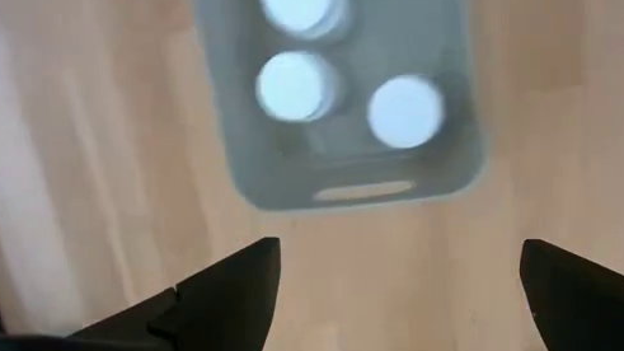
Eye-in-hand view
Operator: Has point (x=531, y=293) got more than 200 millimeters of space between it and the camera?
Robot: No
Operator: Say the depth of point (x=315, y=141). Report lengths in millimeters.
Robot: Depth: 301 millimeters.
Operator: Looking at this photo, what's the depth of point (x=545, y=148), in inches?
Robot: I'd say 10.3 inches.
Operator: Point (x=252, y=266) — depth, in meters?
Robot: About 0.092 meters from the camera.
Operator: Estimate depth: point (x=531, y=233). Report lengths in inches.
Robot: About 10.8 inches.
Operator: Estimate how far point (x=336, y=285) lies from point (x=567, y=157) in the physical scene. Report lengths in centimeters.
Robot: Roughly 19.2 centimeters in a straight line.
